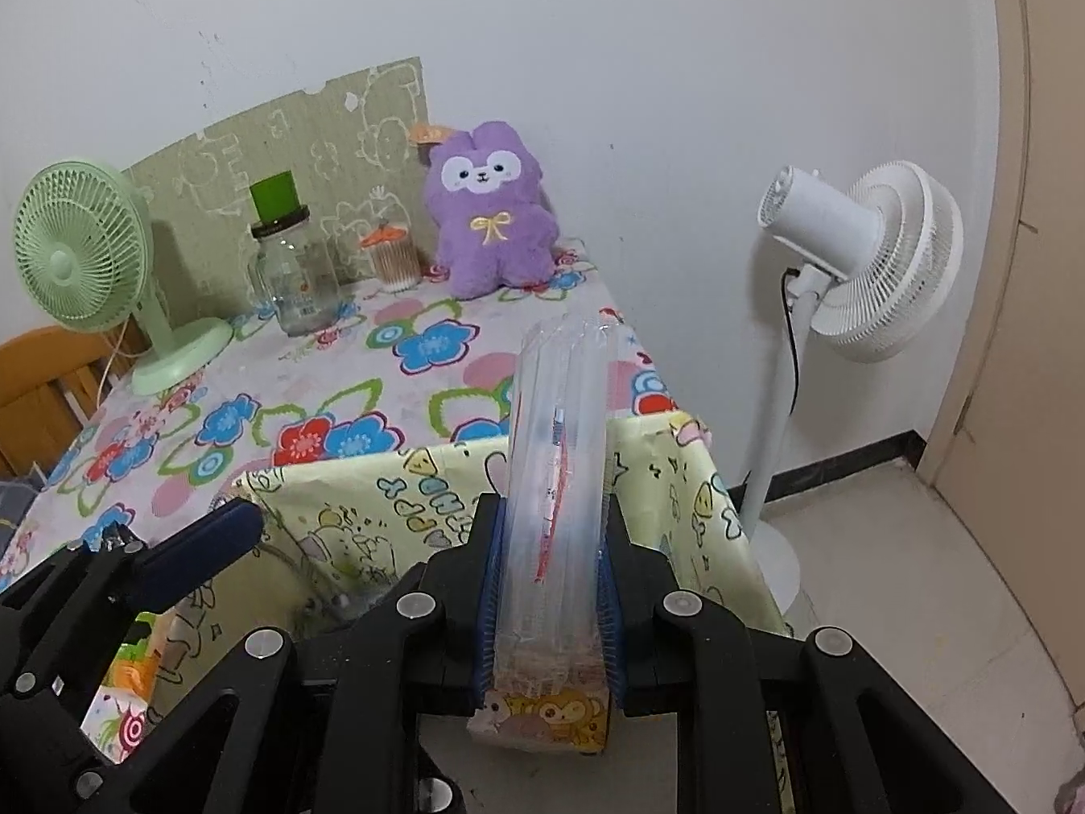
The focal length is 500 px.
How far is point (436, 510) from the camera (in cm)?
19.4
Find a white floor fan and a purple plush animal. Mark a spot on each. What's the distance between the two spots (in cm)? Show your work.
White floor fan: pixel (864, 259), depth ≈ 51.4 cm
Purple plush animal: pixel (488, 211), depth ≈ 50.6 cm
Offset across the image ≈ 46.0 cm
Depth offset = 51.4 − 50.6 = 0.8 cm
Straight-line distance = √(offset across the image² + depth offset²) = √(46.0² + 0.8²) = 46.0 cm
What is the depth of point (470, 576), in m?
0.09
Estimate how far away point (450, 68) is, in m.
0.52
